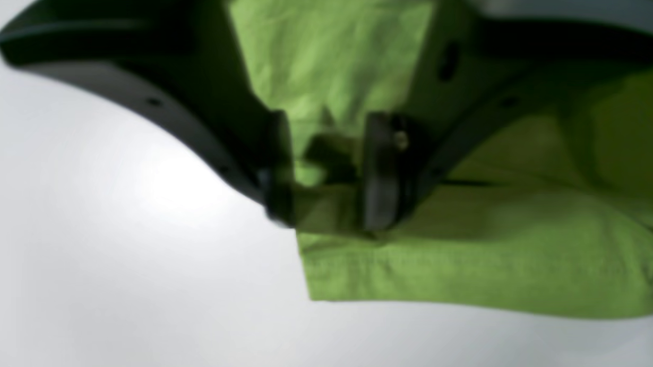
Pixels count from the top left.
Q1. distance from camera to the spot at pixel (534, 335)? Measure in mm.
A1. Its depth is about 106 mm.

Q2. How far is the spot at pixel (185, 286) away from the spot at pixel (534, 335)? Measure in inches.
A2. My estimate is 5.8 in.

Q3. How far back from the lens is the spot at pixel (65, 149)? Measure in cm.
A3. It's about 15.8 cm away.

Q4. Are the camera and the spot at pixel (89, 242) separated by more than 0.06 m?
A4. yes

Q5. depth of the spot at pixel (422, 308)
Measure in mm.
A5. Around 115 mm.

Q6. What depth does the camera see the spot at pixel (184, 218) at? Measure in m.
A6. Roughly 0.140 m.

